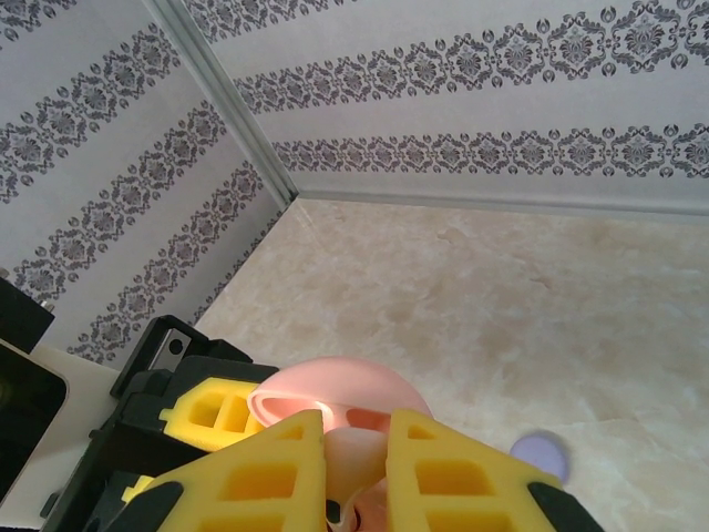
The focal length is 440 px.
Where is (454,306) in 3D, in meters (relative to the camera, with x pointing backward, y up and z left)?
(-0.551, -0.045, -0.126)

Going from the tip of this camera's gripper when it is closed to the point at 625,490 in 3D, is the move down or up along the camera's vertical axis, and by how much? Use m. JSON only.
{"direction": "down", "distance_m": 0.147}

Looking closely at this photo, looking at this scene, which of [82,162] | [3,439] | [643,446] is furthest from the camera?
[82,162]

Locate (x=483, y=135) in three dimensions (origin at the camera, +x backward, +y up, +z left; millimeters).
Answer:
(-593, 184, -176)

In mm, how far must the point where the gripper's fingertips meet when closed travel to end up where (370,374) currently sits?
15

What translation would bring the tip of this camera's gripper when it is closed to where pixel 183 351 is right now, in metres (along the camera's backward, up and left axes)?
(-0.079, 0.003, 0.069)

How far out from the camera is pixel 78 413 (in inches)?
8.11

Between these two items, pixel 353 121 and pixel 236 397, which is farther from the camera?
pixel 353 121

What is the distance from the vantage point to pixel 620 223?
53.3 cm

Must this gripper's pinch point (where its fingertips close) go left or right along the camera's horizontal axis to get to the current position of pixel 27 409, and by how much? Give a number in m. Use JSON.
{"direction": "left", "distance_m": 0.143}

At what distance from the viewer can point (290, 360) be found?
60.2cm

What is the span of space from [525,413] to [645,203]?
0.318 meters

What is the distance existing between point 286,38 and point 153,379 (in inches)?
24.43

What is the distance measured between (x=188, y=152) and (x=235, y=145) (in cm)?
10.1

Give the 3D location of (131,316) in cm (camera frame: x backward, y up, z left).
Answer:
(-72.3, -7.6, 37.3)

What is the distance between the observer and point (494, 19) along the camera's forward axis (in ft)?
1.545

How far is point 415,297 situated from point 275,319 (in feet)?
0.732

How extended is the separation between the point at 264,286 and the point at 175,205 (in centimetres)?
21.4

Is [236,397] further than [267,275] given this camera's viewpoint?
No

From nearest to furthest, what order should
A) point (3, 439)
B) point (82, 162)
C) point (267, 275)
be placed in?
point (3, 439), point (82, 162), point (267, 275)

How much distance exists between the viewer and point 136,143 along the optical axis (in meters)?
0.690

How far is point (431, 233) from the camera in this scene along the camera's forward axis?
65.7cm

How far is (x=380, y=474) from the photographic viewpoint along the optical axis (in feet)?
0.289

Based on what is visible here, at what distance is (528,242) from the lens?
571 millimetres

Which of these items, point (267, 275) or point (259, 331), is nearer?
point (259, 331)

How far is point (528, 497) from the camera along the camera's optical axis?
5.9 cm

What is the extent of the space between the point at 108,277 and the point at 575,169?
70.1 cm
